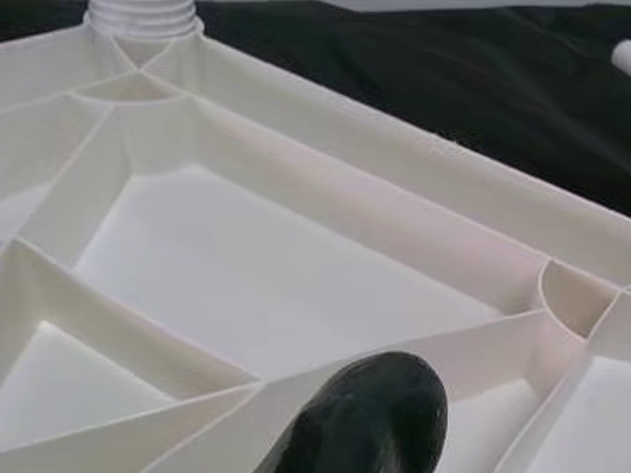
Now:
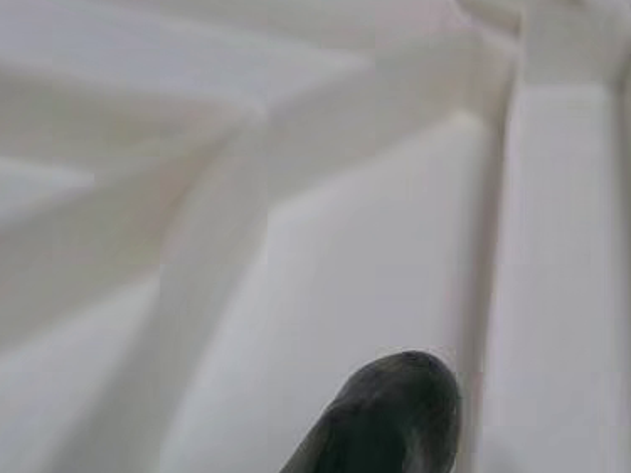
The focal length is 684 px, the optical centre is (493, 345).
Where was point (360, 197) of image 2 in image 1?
hidden
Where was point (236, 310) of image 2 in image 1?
out of view
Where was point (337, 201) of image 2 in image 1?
hidden
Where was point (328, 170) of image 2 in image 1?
hidden
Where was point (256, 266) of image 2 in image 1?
out of view
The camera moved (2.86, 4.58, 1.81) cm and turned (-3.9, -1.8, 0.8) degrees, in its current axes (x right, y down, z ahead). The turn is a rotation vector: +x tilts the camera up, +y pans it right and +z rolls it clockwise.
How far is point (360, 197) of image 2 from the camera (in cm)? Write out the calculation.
Match in image 1: hidden, so can't triangulate
Depth by eye ≈ 20.1 cm
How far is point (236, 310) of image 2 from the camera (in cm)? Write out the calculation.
Match in image 1: out of view, so can't triangulate
Depth by eye ≈ 16.1 cm
